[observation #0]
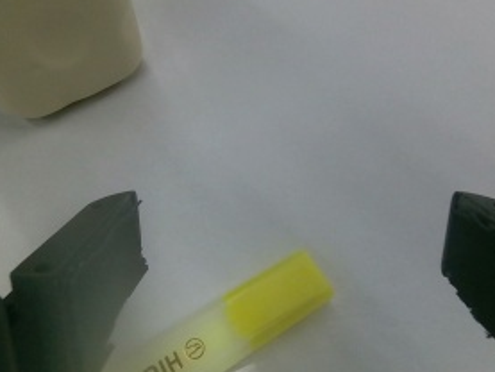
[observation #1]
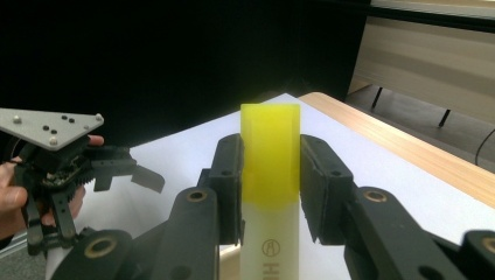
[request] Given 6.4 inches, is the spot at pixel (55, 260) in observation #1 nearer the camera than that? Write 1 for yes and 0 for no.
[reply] 0
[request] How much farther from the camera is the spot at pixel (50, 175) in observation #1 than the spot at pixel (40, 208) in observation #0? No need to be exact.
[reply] 2 inches
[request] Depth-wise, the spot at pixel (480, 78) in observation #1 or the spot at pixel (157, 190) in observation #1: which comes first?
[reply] The spot at pixel (157, 190) in observation #1
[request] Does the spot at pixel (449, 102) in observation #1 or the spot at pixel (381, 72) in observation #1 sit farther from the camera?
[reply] The spot at pixel (381, 72) in observation #1
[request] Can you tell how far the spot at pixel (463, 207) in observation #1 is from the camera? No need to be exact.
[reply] 13 inches
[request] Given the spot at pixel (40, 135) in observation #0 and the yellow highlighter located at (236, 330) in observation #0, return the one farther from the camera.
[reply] The spot at pixel (40, 135) in observation #0
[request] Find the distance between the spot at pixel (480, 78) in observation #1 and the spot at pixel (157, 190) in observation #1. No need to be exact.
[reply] 57 inches
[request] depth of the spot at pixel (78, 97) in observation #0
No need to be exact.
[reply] 8 inches
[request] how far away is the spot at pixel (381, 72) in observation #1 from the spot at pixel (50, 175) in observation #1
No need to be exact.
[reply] 66 inches
